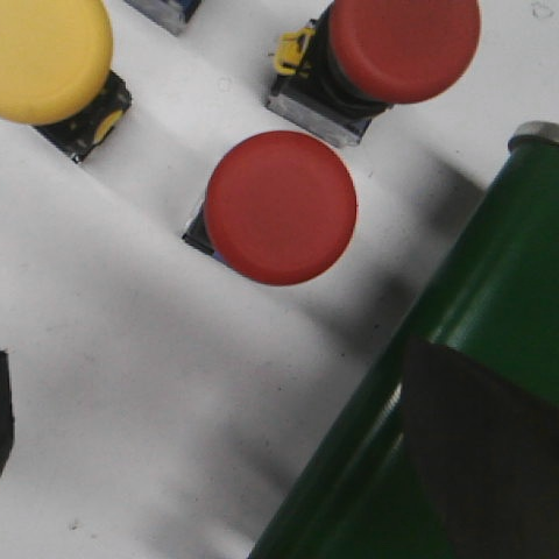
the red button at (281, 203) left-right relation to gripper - right
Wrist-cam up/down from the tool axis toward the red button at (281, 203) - up
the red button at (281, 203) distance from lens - 5.5 inches
